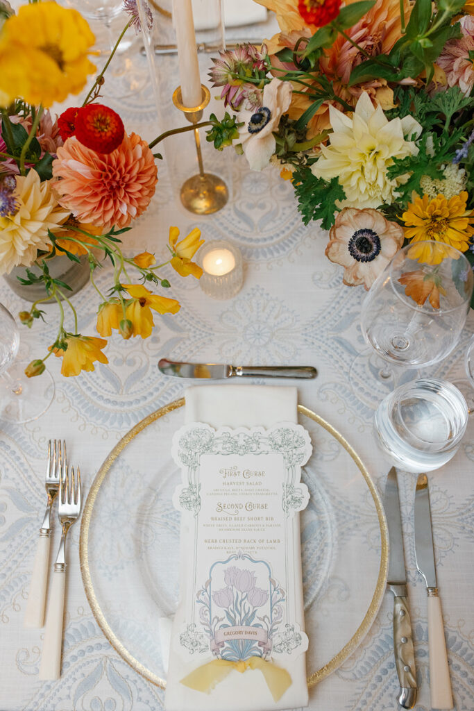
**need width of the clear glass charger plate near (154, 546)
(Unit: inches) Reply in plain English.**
The span of the clear glass charger plate near (154, 546) from edge to edge is 12 in.

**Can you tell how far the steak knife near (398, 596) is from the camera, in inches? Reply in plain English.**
The steak knife near (398, 596) appears at a camera distance of 29 in.

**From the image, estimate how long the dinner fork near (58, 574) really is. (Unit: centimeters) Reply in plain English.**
The actual length of the dinner fork near (58, 574) is close to 21 cm.

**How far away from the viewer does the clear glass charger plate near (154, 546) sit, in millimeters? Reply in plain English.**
The clear glass charger plate near (154, 546) is at a depth of 760 mm.

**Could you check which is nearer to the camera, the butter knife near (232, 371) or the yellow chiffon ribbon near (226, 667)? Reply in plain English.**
When the butter knife near (232, 371) and the yellow chiffon ribbon near (226, 667) are compared by distance to the camera, the closer is the yellow chiffon ribbon.

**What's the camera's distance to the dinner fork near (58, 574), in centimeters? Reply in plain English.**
From where the picture was taken, the dinner fork near (58, 574) is about 74 cm away.

